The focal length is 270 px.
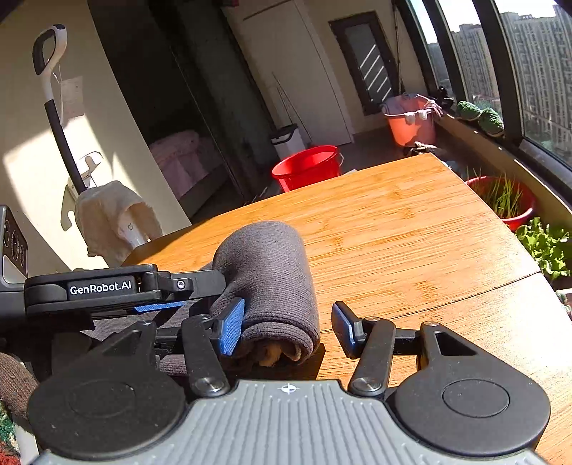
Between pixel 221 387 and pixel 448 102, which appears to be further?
pixel 448 102

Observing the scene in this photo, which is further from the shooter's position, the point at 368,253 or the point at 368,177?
the point at 368,177

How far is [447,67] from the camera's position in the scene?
4.100 feet

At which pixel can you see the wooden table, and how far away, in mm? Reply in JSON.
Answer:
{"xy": [411, 243], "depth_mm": 215}

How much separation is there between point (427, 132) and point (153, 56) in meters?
1.971

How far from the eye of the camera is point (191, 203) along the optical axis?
2.027 m

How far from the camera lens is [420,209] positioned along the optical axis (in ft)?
0.813

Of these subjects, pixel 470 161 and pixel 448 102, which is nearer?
pixel 470 161

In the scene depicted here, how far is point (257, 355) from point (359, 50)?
2.545 m

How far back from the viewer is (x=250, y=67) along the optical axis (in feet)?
6.817

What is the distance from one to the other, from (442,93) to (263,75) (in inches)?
62.31

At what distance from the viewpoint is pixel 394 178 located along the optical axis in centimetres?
32.1

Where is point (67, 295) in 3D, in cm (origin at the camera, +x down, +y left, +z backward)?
(2.9, 12.1, -10.7)

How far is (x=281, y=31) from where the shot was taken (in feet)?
5.989

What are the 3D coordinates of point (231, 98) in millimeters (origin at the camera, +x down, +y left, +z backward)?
(-1129, 445, -1829)

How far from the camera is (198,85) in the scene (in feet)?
4.796

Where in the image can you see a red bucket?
(307, 166)

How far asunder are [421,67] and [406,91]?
291 millimetres

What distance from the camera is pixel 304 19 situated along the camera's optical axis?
1730mm

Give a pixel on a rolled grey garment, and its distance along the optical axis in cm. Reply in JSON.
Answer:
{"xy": [268, 283], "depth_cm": 15.2}
